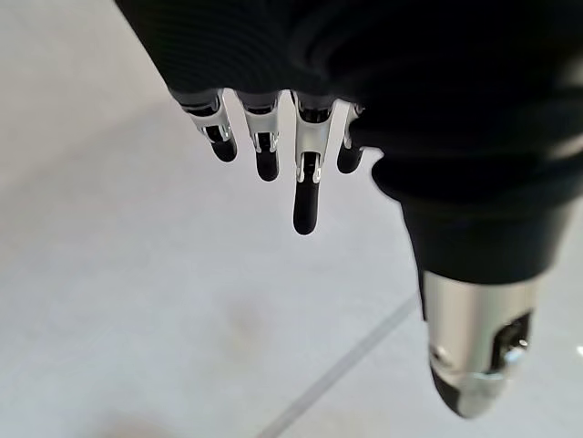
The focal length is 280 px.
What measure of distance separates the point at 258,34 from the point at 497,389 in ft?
0.353

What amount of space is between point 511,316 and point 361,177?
68.4cm

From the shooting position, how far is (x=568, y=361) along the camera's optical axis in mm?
503

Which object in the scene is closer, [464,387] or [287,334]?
[464,387]

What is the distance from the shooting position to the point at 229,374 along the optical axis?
513mm

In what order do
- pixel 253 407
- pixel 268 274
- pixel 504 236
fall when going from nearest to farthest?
pixel 504 236
pixel 253 407
pixel 268 274

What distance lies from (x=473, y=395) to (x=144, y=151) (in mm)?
952

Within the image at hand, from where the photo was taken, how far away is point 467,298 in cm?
7.8

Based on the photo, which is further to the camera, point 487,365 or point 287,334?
point 287,334

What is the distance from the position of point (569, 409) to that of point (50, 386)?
0.907 metres

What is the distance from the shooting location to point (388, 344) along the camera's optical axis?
52.2 cm

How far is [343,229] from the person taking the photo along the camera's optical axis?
0.656 metres

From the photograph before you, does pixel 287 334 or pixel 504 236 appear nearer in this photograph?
pixel 504 236

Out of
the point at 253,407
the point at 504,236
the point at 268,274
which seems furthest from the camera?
the point at 268,274

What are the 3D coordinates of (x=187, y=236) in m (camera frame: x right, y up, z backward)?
(-0.262, -0.002, -0.675)

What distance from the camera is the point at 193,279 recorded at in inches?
24.25

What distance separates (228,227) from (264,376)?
1.108 feet

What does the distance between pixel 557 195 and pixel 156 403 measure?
606mm

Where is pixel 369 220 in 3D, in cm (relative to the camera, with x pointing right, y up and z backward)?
(16.7, 3.7, -66.3)

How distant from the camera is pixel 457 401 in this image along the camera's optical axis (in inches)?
3.42

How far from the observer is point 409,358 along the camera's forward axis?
20.01 inches

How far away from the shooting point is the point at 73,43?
761mm

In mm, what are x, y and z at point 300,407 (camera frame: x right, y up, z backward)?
(4, -288, -480)
